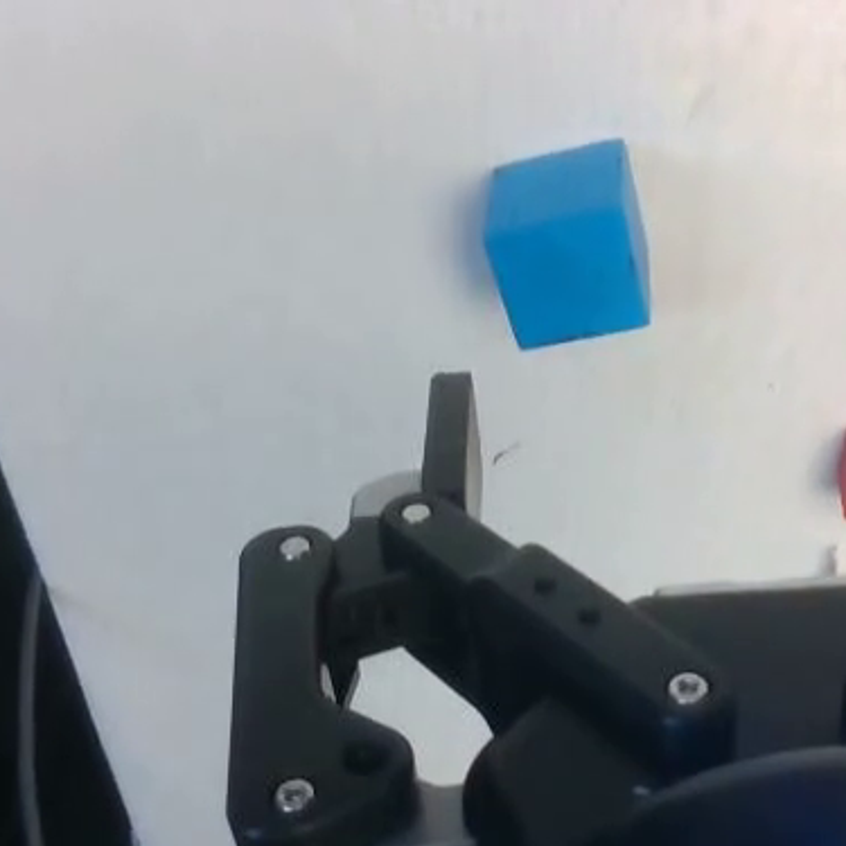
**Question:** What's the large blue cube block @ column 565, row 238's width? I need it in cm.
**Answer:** It measures about 5.4 cm.

